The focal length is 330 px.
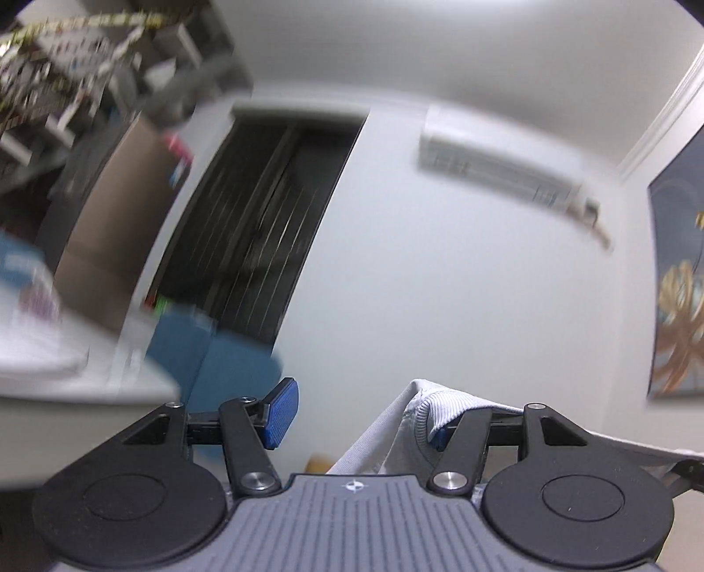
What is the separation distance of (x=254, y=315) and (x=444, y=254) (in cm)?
91.3

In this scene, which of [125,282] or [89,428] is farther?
[125,282]

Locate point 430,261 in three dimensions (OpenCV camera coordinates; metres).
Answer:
(0.321, -0.194, 1.365)

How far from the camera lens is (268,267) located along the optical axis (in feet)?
5.113

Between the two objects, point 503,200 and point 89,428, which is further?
point 503,200

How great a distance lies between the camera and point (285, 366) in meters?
1.340

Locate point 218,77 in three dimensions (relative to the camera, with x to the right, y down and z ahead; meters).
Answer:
(-0.875, -1.470, 1.582)

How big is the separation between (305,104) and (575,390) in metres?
2.054

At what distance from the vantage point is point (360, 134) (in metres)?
1.577

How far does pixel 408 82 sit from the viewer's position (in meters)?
1.421

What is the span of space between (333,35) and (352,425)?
1843 mm

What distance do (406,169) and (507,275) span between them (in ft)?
2.291

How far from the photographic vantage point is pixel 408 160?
1500 mm

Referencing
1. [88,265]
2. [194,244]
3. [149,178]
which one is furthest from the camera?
[194,244]

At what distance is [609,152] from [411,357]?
5.248 feet

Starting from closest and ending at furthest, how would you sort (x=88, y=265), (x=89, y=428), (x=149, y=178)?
(x=89, y=428)
(x=88, y=265)
(x=149, y=178)

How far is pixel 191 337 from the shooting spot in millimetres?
1312

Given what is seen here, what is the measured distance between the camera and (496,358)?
123.4cm

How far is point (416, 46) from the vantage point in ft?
3.862

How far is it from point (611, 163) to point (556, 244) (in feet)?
2.458

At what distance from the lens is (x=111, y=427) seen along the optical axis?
0.486m

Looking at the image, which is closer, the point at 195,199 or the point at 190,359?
the point at 190,359

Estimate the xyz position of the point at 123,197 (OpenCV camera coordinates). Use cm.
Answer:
(-116.0, -54.7, 127.2)
